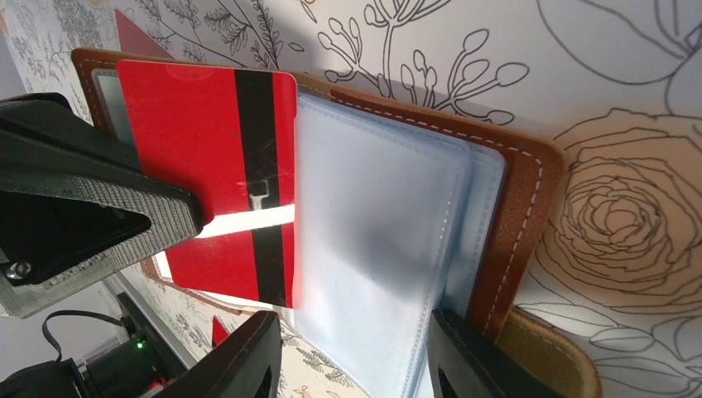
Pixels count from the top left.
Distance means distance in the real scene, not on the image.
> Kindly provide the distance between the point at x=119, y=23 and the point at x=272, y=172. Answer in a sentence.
The segment joining the point at x=119, y=23 and the point at x=272, y=172 has a length of 144 mm.
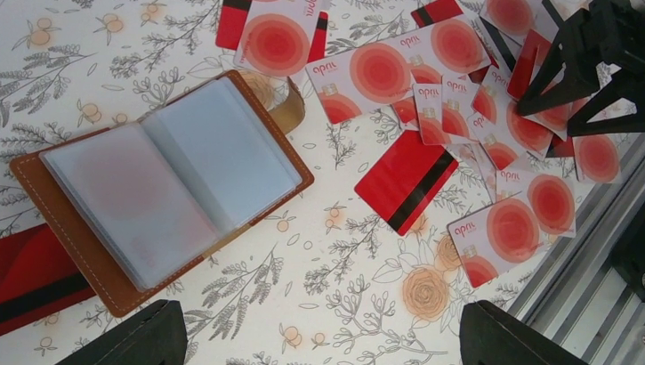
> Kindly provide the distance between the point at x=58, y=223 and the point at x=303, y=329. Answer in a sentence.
The segment joining the point at x=58, y=223 and the point at x=303, y=329 has a length of 163 mm.
